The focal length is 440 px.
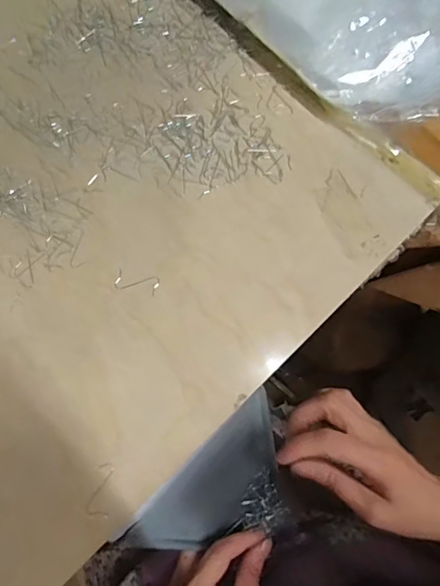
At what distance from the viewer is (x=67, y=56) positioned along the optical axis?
39.6 centimetres

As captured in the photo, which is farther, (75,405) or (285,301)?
(285,301)

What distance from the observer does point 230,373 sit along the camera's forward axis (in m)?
0.337

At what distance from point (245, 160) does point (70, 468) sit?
290 mm

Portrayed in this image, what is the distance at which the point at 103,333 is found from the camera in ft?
1.080

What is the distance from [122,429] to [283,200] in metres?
0.233

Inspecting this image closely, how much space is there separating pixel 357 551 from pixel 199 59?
0.472 meters

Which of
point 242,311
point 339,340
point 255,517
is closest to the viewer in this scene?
point 242,311

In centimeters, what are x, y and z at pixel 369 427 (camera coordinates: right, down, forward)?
(10.6, 9.8, 34.1)

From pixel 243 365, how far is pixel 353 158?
8.50 inches

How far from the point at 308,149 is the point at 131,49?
0.196 meters

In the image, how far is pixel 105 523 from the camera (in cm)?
29.4

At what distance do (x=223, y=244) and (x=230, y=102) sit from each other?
0.467 ft

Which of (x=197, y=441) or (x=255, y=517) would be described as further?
(x=255, y=517)

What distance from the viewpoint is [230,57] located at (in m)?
0.421

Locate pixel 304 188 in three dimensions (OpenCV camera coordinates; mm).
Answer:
(72, -92, 395)

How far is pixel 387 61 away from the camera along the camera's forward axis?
395 mm

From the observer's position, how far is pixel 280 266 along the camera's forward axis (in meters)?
0.372

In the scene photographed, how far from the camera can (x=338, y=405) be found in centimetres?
34.2

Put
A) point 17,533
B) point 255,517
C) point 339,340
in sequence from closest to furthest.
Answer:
point 17,533
point 255,517
point 339,340

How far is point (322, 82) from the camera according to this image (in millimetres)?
398

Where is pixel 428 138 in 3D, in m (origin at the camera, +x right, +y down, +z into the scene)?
(0.189, -0.143, 0.429)

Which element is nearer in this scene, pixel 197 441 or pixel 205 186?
pixel 197 441
